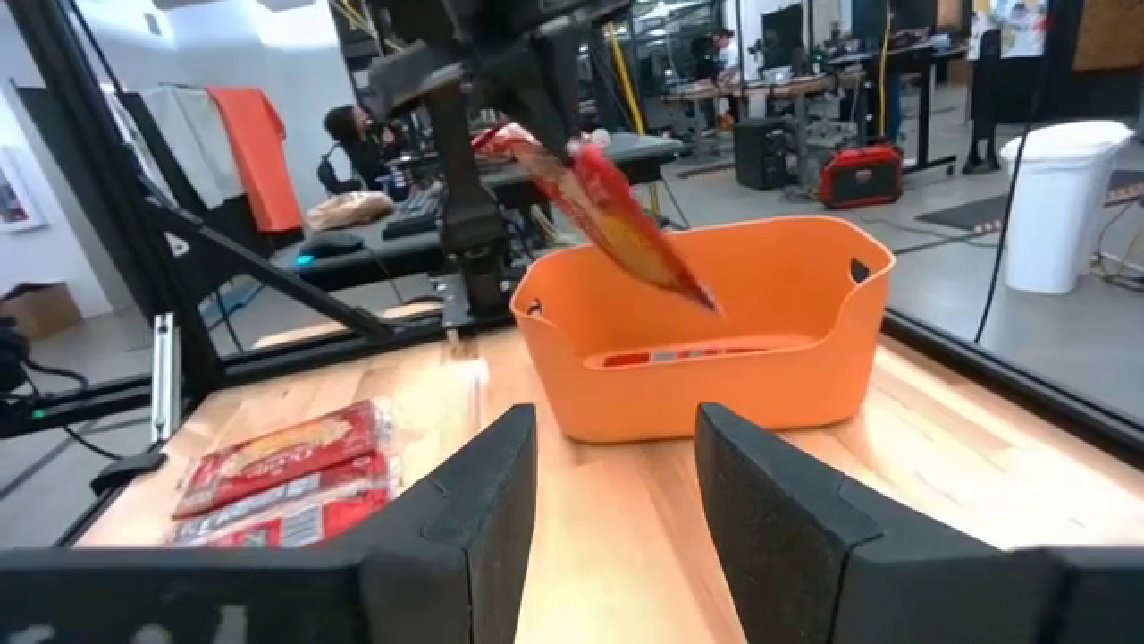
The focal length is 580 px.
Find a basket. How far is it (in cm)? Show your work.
Position in the image: (773, 367)
Edges: (528, 346), (882, 314)
Apparent size = sqrt((882 - 528)**2 + (346 - 314)**2) = 355 px
Actual size ~ 25.3 cm
Distance = focal length * actual size / apparent size = 580 * 25.3 / 355 = 41.3 cm
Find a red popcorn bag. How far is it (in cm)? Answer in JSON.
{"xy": [585, 186], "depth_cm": 35.5}
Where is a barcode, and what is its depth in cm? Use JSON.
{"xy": [299, 525], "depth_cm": 40.6}
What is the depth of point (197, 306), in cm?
69.3
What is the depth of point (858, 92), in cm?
400.5
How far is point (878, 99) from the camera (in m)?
3.97
